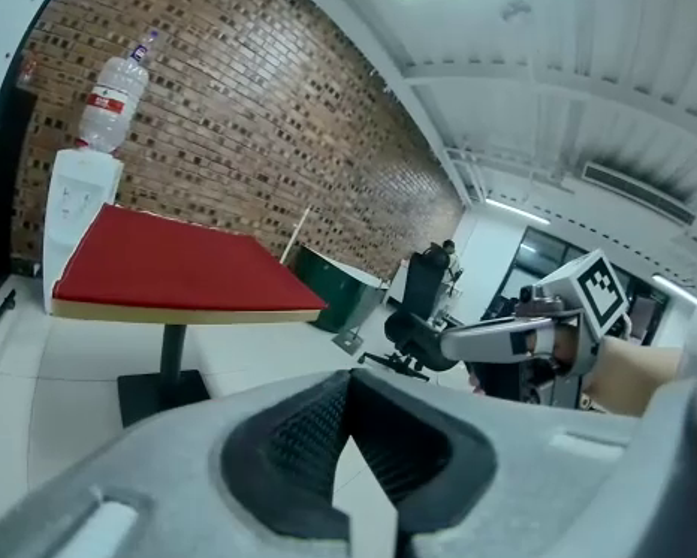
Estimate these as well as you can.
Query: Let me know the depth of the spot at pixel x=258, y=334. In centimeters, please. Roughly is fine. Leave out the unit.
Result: 162
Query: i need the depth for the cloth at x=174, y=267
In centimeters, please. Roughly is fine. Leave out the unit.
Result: 46
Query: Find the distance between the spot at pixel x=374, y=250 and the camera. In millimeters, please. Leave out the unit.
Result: 3005
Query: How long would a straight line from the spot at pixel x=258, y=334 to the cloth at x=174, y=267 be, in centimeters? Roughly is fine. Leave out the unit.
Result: 127
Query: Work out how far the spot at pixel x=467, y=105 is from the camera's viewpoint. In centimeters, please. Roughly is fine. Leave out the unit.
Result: 212
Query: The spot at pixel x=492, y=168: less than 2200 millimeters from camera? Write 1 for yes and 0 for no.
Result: 0
